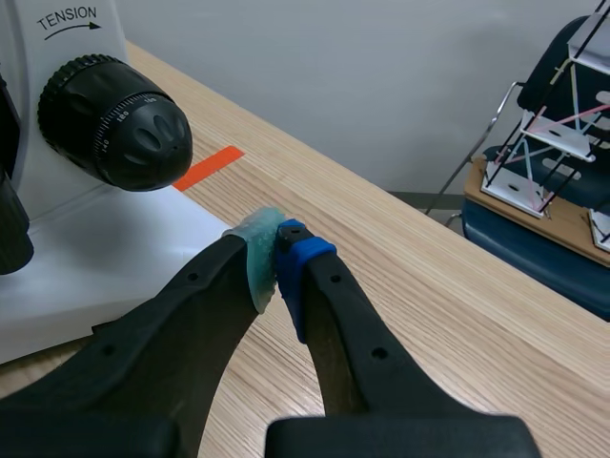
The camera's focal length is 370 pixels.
distance to the point at [492, 156] minus distance to the point at [518, 311] - 718 mm
blue chair position in the image - [543, 239]
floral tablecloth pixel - not found
the point at [374, 181]/the point at [15, 198] closer to camera - the point at [15, 198]
